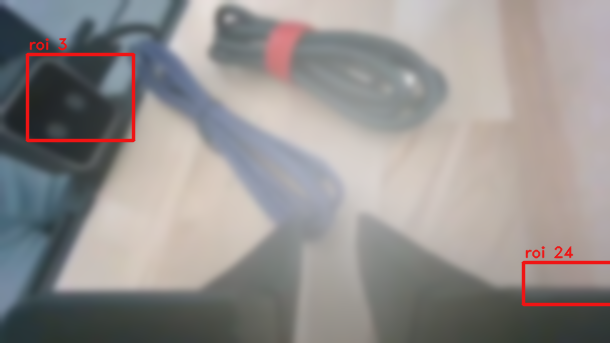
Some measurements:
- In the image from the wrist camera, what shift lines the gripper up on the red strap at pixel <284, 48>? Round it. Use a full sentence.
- Lining up the fingers on the red strap at pixel <284, 48> means moving them 1 inch to the left and 2 inches up.
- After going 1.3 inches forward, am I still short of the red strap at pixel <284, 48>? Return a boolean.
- True
